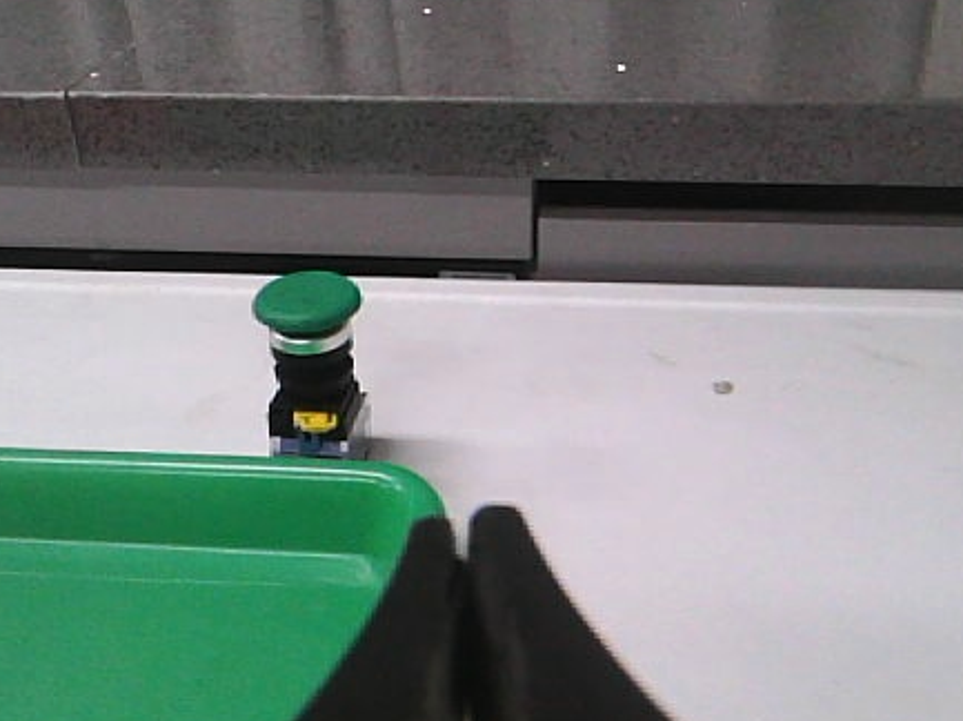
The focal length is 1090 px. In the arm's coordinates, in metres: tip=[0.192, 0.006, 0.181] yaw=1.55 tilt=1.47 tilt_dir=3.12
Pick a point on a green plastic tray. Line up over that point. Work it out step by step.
Green plastic tray: pixel (21, 650)
Spot straight below the gripper: below the image
Error right in the image ≈ -0.144 m
Error up in the image ≈ 0.168 m
Image right, in the arm's axes = (cos(yaw), sin(yaw)) = (cos(1.55), sin(1.55)) = (0.021, 1.000)
Image up, in the arm's axes = (-sin(yaw), cos(yaw)) = (-1.000, 0.021)
Move = error right × image right + error up × image up = -0.144 × (0.021, 1.000) + 0.168 × (-1.000, 0.021) = (-0.171, -0.140) m
New position = tip + move = (0.192, 0.006) + (-0.171, -0.140) = (0.021, -0.134) m
Length of the move = √((-0.171)² + (-0.140)²) = 0.221 m
Already lined up (within 0.02 m)? 0.221 ≥ 0.02, so no
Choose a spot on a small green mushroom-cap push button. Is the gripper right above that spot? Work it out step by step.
Small green mushroom-cap push button: pixel (308, 301)
Spot straight below the gripper: below the image
Error right in the image ≈ -0.058 m
Error up in the image ≈ 0.252 m
Image right, in the arm's axes = (cos(yaw), sin(yaw)) = (cos(1.55), sin(1.55)) = (0.021, 1.000)
Image up, in the arm's axes = (-sin(yaw), cos(yaw)) = (-1.000, 0.021)
Move = error right × image right + error up × image up = -0.058 × (0.021, 1.000) + 0.252 × (-1.000, 0.021) = (-0.253, -0.053) m
New position = tip + move = (0.192, 0.006) + (-0.253, -0.053) = (-0.061, -0.047) m
Length of the move = √((-0.253)² + (-0.053)²) = 0.258 m
Lined up (within 0.02 m)? 0.258 ≥ 0.02, so no
